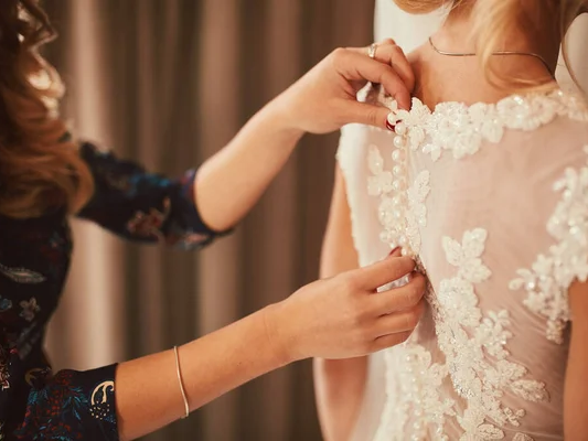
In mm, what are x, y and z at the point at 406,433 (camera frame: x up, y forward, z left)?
(-311, 828, -164)

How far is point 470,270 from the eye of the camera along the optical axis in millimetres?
589

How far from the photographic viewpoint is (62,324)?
157 cm

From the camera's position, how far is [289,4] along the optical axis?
1252 mm

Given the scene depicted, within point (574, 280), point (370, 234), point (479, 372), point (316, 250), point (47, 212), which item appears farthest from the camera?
point (316, 250)

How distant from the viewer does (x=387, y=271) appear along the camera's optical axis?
67cm

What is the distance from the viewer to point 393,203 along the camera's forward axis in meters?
0.74

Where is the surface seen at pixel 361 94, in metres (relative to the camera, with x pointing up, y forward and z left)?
(0.18, 0.79, -0.09)

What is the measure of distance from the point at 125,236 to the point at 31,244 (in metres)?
0.24

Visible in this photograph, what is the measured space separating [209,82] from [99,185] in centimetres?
37

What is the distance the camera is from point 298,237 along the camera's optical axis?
1.40m

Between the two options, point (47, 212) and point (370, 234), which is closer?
point (370, 234)

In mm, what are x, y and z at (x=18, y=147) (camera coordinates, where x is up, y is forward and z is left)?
(137, 1081, 515)

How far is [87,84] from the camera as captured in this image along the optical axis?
1431 mm

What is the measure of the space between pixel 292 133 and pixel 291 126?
0.10 feet

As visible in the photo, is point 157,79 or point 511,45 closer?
point 511,45

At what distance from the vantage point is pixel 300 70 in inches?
50.3

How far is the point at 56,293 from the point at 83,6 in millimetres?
738

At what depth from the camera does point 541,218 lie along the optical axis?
20.6 inches

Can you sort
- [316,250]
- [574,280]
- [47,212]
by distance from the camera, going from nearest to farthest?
[574,280] < [47,212] < [316,250]

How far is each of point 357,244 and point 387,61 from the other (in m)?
0.28

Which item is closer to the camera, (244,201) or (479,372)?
(479,372)

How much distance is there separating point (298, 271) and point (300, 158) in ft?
0.94
